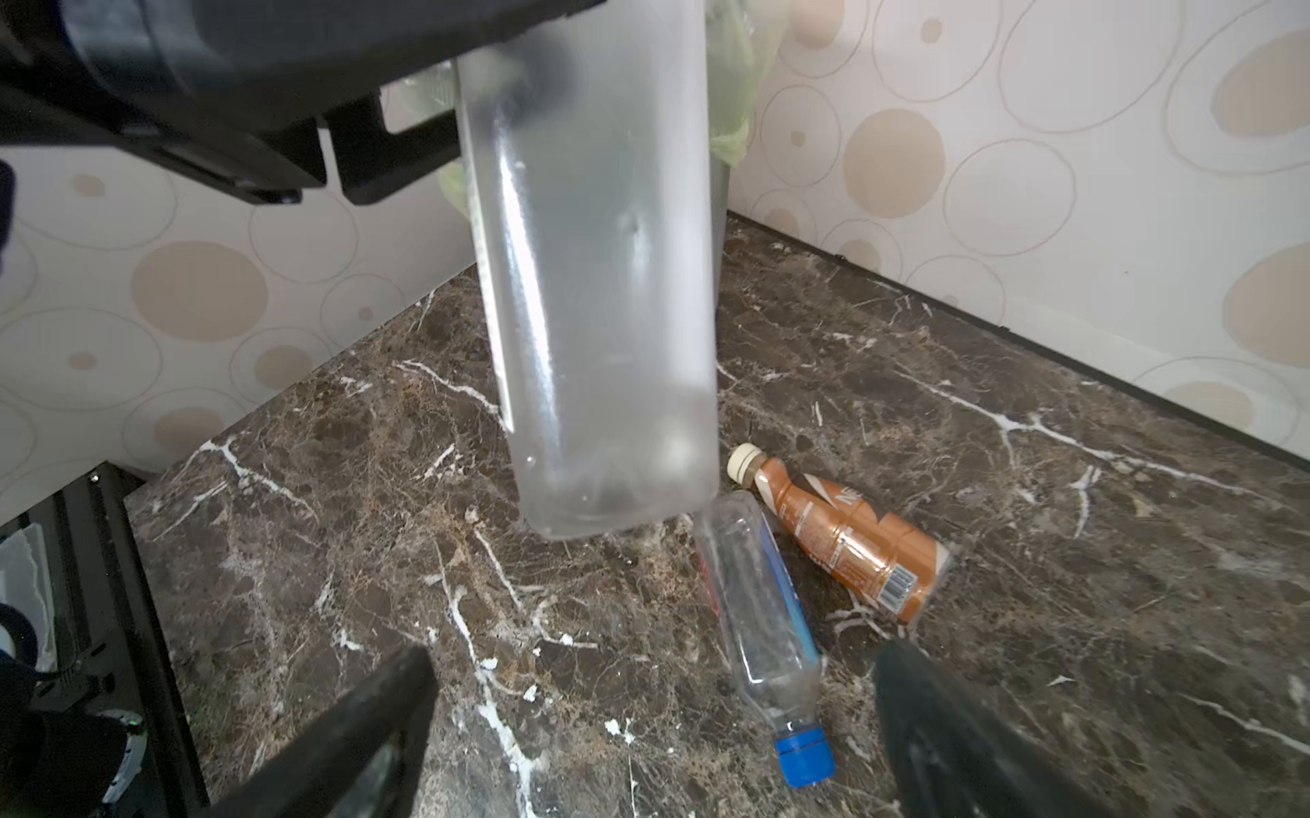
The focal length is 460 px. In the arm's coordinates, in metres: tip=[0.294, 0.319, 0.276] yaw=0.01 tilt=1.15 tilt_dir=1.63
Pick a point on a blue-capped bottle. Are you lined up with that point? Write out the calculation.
Blue-capped bottle: at (758, 610)
Where the gripper would land if lowered straight down: (691, 755)
Gap right in the image: about 0.048 m
Gap up in the image: about 0.065 m
Image right, in the arm's axes = (cos(yaw), sin(yaw)) = (cos(0.01), sin(0.01)) = (1.000, 0.010)
Image up, in the arm's axes = (-sin(yaw), cos(yaw)) = (-0.010, 1.000)
Move = gap right * image right + gap up * image up = 0.048 * (1.000, 0.010) + 0.065 * (-0.010, 1.000) = (0.047, 0.065) m
Target = tip + move = (0.294, 0.319) + (0.047, 0.065) = (0.341, 0.384) m
Length of the move = sqrt(0.047^2 + 0.065^2) = 0.080 m
Lined up (within 0.02 m)? 0.080 >= 0.02, so no
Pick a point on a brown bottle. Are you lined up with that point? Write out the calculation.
Brown bottle: at (844, 546)
Where the gripper would land if lowered straight down: (691, 755)
Gap right in the image: about 0.110 m
Gap up in the image: about 0.101 m
Image right, in the arm's axes = (cos(yaw), sin(yaw)) = (cos(0.01), sin(0.01)) = (1.000, 0.010)
Image up, in the arm's axes = (-sin(yaw), cos(yaw)) = (-0.010, 1.000)
Move = gap right * image right + gap up * image up = 0.110 * (1.000, 0.010) + 0.101 * (-0.010, 1.000) = (0.109, 0.102) m
Target = tip + move = (0.294, 0.319) + (0.109, 0.102) = (0.403, 0.421) m
Length of the move = sqrt(0.109^2 + 0.102^2) = 0.149 m
Lined up (within 0.02 m)? 0.149 >= 0.02, so no
